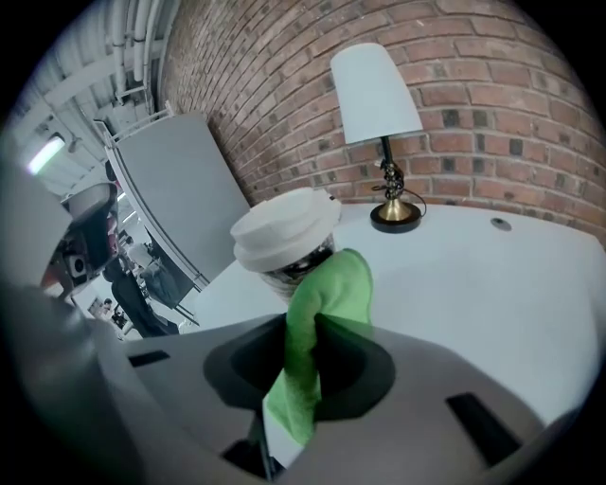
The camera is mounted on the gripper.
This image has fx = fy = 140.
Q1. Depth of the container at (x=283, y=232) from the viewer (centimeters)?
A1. Approx. 8.3 centimeters

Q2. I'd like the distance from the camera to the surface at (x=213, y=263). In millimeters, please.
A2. Approx. 749 millimeters

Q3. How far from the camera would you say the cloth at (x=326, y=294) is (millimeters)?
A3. Approx. 105 millimeters

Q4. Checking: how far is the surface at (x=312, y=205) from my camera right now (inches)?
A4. Approx. 3.7 inches

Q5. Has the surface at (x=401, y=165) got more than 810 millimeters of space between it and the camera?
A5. No

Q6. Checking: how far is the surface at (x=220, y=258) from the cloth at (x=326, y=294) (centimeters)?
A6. Approx. 85.5 centimeters

